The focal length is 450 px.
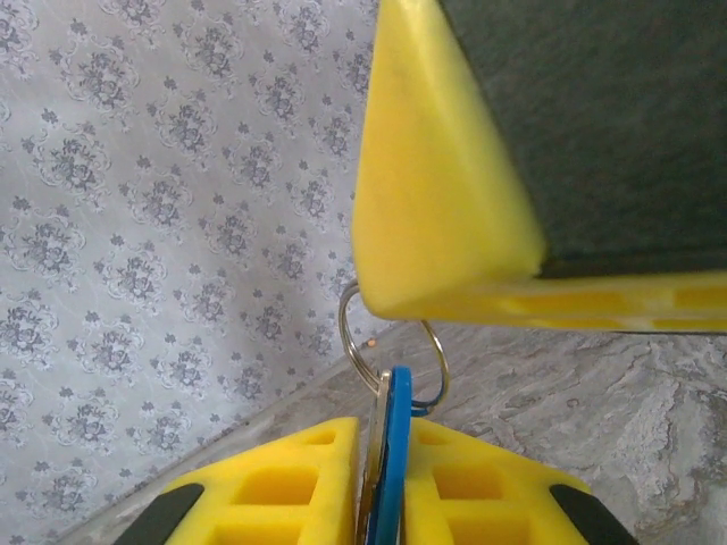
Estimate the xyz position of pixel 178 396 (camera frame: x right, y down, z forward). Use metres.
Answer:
(-0.235, 0.153, 0.549)

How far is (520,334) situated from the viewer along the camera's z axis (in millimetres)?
596

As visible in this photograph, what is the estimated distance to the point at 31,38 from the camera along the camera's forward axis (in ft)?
1.320

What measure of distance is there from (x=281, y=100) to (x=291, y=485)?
53.5cm

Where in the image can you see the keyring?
(342,328)

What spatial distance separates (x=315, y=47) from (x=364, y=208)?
22.01 inches

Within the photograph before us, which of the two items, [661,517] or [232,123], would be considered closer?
[661,517]

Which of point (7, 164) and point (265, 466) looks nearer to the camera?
point (265, 466)

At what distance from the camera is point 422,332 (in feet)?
2.163

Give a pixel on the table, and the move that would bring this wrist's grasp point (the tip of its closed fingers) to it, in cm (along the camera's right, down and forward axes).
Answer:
[591, 386], offset (24.3, 9.0, 39.3)

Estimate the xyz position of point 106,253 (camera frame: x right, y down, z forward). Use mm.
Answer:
(-281, -21, 473)

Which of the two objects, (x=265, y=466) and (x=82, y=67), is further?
(x=82, y=67)

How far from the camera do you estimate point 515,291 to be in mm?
38

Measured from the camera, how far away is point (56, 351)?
0.466 meters

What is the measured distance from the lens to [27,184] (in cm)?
42.3

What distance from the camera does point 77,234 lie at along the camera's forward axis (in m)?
0.455

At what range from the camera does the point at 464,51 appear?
0.036 m

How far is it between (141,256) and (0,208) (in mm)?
129

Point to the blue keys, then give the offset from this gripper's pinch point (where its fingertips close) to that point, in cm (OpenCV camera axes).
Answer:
(393, 454), offset (0.3, -0.6, -2.3)

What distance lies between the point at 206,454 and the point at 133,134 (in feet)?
1.263
